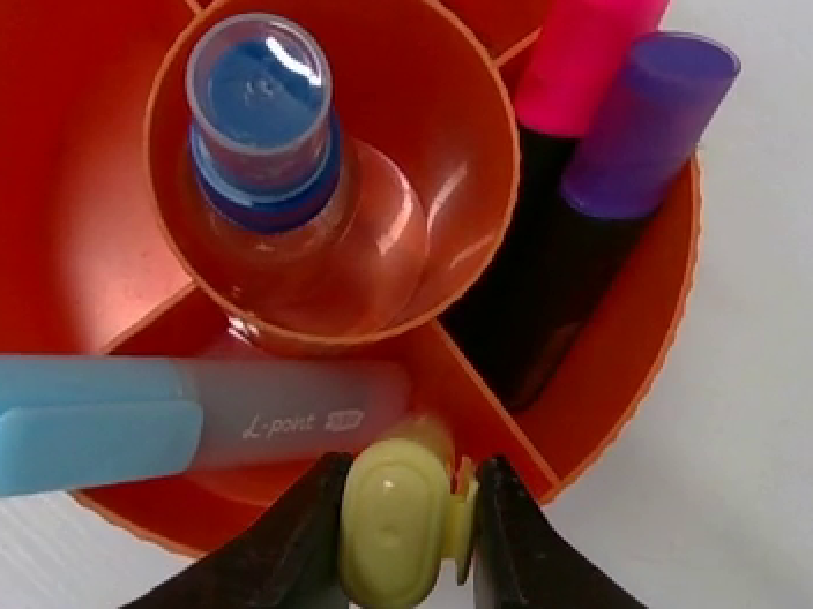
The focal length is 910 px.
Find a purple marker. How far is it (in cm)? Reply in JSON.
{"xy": [675, 77], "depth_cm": 16.1}
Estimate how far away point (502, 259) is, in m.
0.194
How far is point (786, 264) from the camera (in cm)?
28.9
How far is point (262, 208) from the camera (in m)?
0.131
